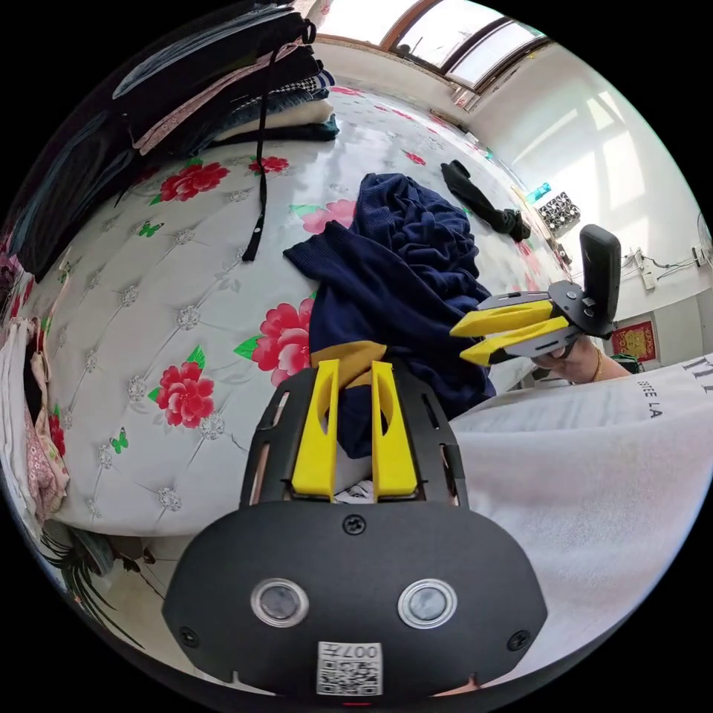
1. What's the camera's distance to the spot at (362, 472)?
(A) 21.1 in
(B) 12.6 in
B
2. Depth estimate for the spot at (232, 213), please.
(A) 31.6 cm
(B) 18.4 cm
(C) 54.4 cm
A
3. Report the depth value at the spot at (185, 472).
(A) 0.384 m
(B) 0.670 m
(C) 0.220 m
C
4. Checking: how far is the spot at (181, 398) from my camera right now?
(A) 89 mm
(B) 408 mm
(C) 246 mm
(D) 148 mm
C
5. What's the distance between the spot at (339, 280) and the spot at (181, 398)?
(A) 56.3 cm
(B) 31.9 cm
B
